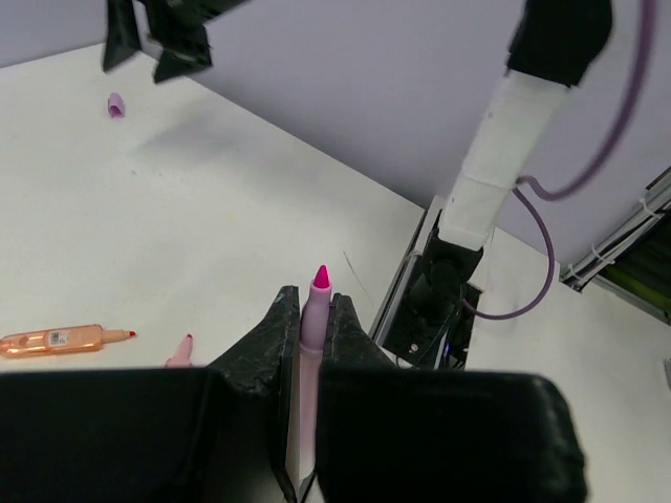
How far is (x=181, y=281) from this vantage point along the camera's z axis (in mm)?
493

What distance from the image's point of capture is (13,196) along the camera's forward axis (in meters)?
0.49

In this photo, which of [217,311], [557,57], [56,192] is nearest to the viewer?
[557,57]

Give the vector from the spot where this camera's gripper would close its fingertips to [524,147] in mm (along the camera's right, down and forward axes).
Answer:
(184, -118, 235)

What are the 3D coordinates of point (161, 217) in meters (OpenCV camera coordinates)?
(-0.232, -0.050, 0.548)

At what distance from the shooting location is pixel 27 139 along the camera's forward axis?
22.04 inches

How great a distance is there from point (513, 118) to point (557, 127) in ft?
1.12

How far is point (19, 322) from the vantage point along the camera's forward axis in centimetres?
39.9

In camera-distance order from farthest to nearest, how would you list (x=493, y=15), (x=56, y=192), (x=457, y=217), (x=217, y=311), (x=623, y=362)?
(x=623, y=362) > (x=493, y=15) > (x=56, y=192) > (x=217, y=311) > (x=457, y=217)

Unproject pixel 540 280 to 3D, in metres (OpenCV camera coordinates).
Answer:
(0.368, 0.045, 0.735)

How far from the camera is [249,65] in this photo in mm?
785

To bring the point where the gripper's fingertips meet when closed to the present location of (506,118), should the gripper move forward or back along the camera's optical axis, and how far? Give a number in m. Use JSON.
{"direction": "forward", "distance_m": 0.225}

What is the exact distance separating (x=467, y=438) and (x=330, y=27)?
0.77m

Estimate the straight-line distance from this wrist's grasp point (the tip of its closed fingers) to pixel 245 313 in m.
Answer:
0.36

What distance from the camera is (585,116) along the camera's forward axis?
2.035 ft

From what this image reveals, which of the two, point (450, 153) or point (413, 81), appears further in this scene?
point (450, 153)

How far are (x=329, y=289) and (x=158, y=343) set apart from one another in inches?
14.22

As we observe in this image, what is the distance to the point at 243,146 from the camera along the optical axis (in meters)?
0.72

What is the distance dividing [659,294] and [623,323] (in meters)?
2.35

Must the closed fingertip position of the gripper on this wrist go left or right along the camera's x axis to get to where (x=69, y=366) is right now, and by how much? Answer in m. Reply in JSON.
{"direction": "left", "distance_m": 0.248}

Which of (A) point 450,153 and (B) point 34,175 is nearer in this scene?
(B) point 34,175

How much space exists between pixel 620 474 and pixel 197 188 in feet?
2.26

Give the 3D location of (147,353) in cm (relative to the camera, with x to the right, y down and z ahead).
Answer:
(-19.4, 10.2, 42.2)

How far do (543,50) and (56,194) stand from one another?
0.56 meters

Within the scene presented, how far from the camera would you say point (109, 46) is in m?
0.45

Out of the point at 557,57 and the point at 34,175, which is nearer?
the point at 557,57

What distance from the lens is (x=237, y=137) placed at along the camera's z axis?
72.6 centimetres
